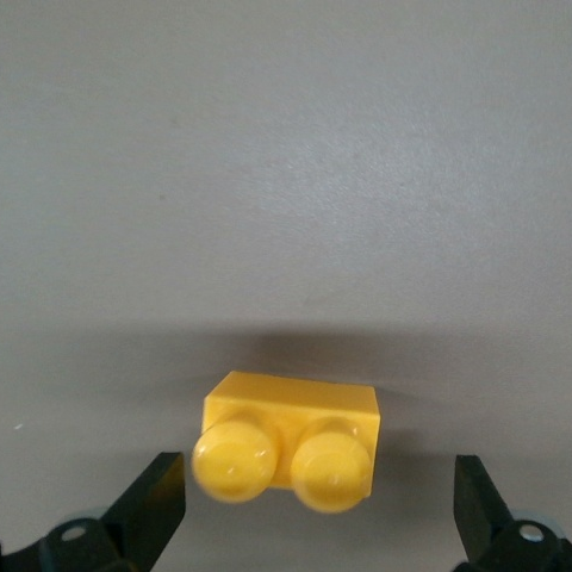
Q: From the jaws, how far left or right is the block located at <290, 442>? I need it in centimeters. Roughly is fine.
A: left by 1 centimeter
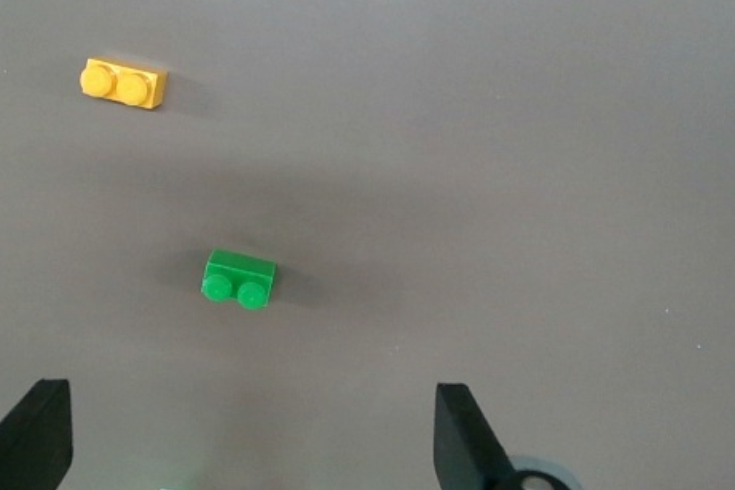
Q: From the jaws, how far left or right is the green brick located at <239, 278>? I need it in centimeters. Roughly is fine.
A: left by 4 centimeters
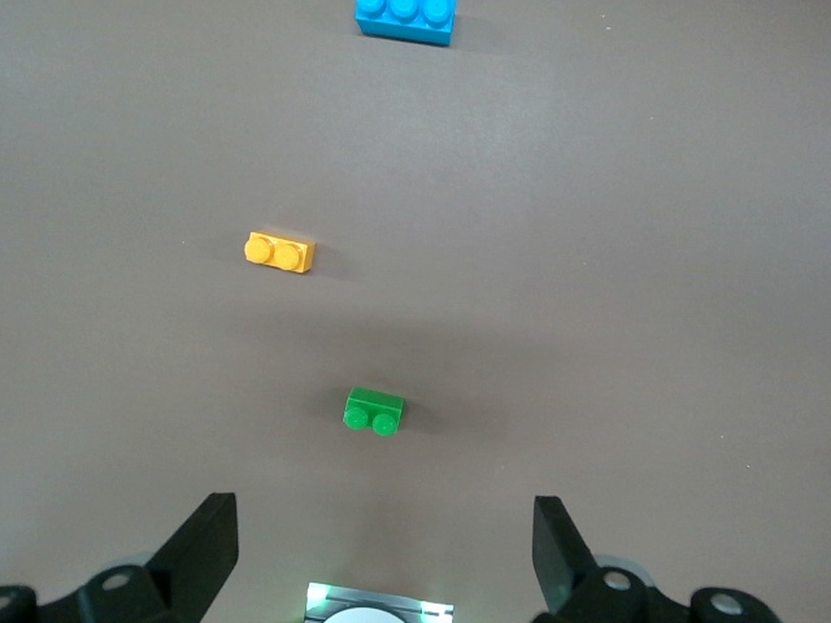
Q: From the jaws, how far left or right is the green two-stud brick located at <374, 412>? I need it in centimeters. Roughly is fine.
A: left by 4 centimeters
